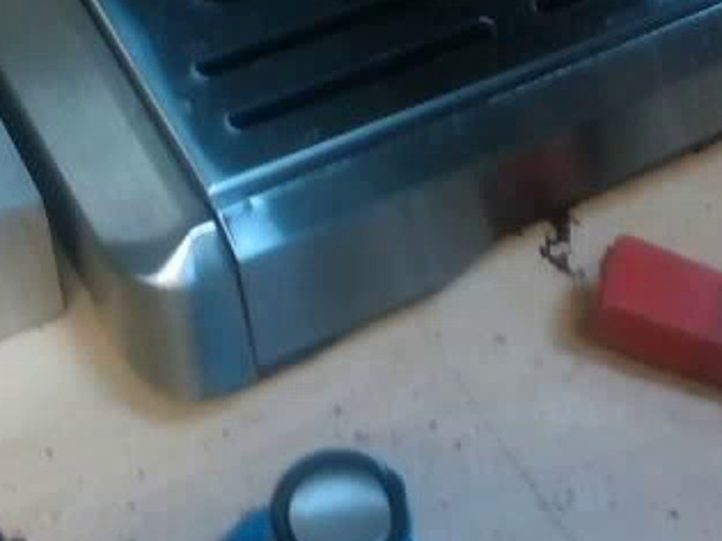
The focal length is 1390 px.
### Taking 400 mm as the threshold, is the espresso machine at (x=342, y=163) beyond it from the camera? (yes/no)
no

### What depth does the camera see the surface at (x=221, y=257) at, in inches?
I'd say 11.2 in.

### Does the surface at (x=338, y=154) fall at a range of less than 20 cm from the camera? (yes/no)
no

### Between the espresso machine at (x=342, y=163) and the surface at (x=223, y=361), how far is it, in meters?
approx 0.051 m

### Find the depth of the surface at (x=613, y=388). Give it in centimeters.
Close to 33.6 cm.

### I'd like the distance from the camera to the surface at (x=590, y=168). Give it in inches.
It's roughly 13.2 in from the lens.

